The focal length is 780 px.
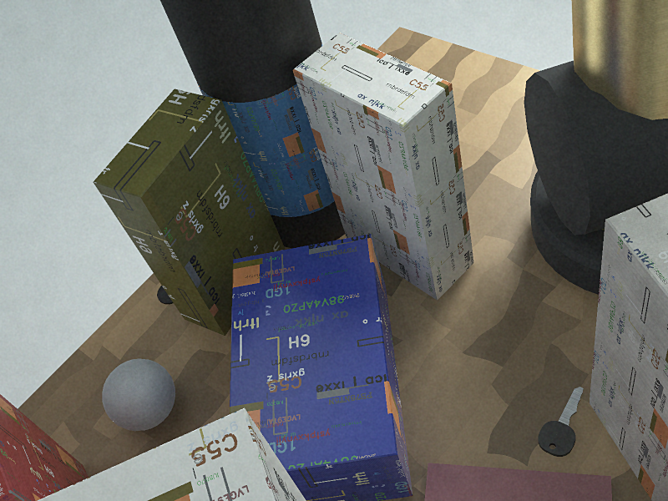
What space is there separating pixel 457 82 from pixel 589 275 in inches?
9.85

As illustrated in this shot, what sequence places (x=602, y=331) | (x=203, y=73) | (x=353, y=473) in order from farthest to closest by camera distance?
1. (x=203, y=73)
2. (x=353, y=473)
3. (x=602, y=331)

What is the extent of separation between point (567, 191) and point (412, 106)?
12.5 centimetres

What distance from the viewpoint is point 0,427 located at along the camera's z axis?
0.42m

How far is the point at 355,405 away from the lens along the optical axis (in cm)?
45.5

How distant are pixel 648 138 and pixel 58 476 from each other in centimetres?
39.6

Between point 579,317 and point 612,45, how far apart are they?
191 millimetres

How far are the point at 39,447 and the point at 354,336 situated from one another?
20.0 centimetres

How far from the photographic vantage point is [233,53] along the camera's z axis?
470 mm

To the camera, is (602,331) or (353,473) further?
(353,473)

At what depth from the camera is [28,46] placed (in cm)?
208.0

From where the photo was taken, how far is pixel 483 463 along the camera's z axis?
1.590 ft

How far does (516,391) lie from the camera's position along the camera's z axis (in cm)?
50.9

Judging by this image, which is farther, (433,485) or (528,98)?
(528,98)

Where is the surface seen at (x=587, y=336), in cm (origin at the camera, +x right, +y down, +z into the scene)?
(16.8, 5.7, 52.2)

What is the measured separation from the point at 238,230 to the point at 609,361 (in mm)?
267

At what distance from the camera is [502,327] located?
0.54 meters

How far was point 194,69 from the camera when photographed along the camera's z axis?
1.648ft

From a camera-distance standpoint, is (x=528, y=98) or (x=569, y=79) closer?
(x=569, y=79)

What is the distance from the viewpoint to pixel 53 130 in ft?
6.01

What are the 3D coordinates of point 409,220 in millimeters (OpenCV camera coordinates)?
(49, -19, 507)

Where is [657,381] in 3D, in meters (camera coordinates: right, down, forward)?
(0.152, 0.062, 0.369)

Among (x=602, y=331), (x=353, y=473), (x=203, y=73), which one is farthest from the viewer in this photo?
(x=203, y=73)
